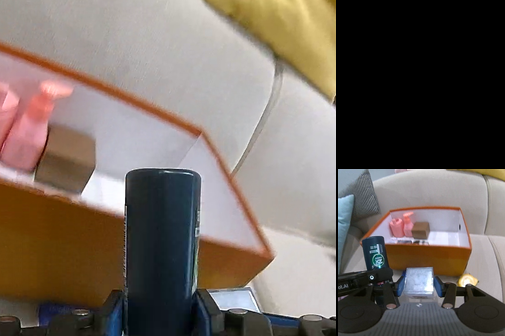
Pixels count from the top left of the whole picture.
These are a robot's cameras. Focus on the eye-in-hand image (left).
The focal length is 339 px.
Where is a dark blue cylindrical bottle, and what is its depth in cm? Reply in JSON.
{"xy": [161, 231], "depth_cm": 10.7}
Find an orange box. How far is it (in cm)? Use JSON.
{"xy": [15, 241], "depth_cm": 20.1}
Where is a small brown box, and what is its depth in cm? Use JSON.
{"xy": [65, 161], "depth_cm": 33.7}
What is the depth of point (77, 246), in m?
0.216
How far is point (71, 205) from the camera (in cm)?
18.9
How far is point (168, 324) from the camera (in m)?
0.112
